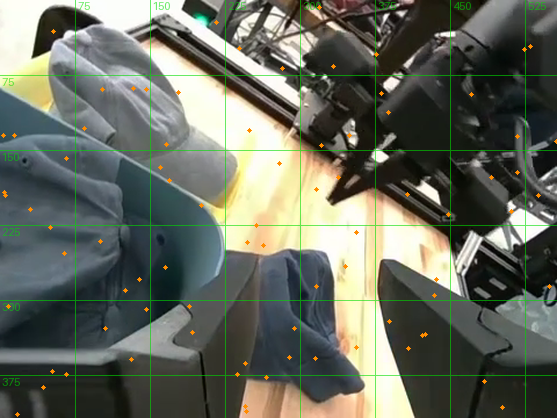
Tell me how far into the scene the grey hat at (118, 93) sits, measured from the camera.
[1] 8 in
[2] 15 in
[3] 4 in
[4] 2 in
[2]
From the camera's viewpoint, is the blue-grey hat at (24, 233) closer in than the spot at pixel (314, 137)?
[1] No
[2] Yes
[2]
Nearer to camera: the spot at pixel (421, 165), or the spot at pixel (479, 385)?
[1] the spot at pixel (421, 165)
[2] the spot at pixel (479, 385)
[2]
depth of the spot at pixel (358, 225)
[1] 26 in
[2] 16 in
[1]
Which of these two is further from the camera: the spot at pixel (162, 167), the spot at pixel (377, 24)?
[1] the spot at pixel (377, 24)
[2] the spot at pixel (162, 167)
[1]
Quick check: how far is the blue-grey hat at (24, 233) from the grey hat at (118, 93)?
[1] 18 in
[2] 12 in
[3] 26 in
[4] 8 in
[4]
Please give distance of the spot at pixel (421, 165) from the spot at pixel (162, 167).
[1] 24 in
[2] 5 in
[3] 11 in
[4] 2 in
[3]
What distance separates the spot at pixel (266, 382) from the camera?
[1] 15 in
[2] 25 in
[1]
